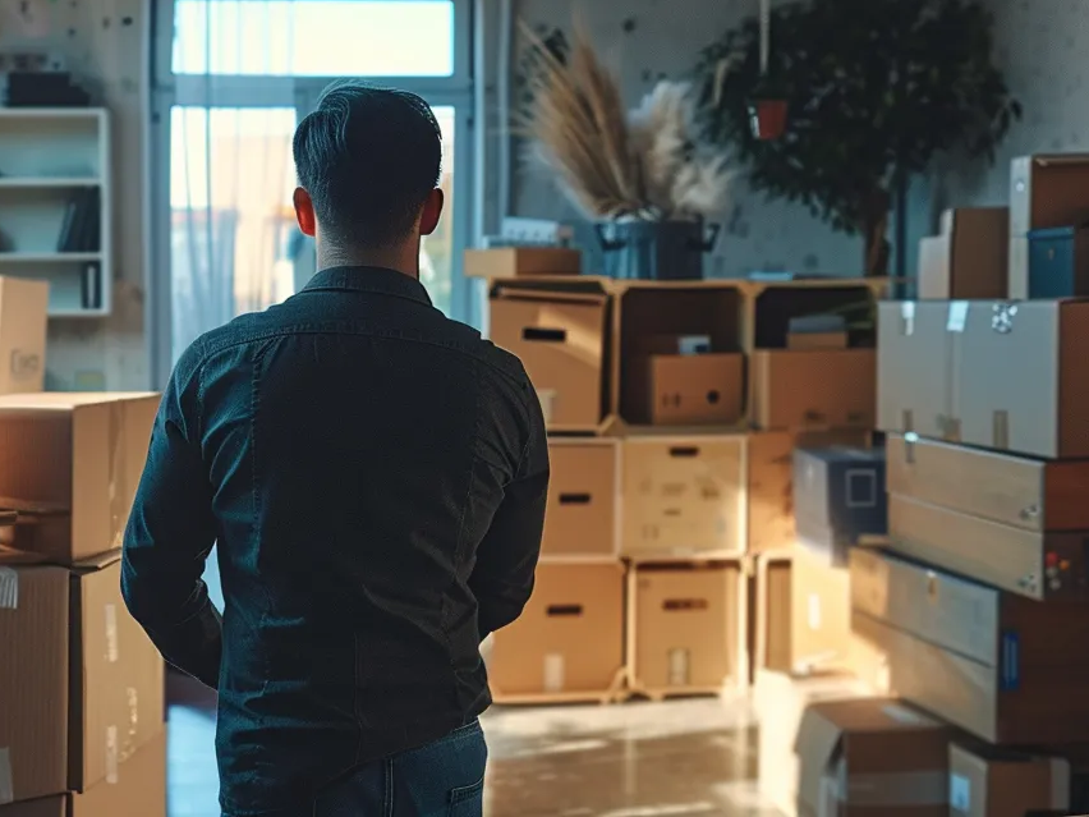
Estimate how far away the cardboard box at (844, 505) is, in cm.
476.2
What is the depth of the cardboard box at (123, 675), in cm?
280.5
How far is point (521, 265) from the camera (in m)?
5.152
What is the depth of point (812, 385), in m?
5.195
